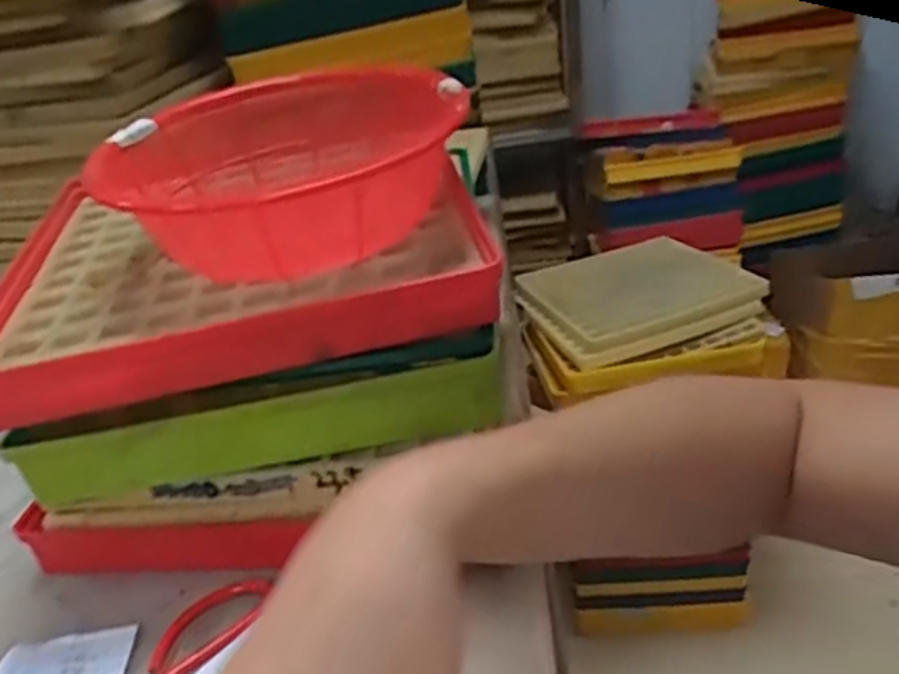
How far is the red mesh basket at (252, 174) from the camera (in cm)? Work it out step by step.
Edge pixels: (83, 189), (469, 111)
Physical span ≈ 23.9 cm
Span in the image = √((469 − 83)² + (189 − 111)²) = 394 px
Focal length ≈ 780 px
Distance from the camera = focal length × physical span / span in the image = 780 × 23.9 / 394 = 47.3 cm
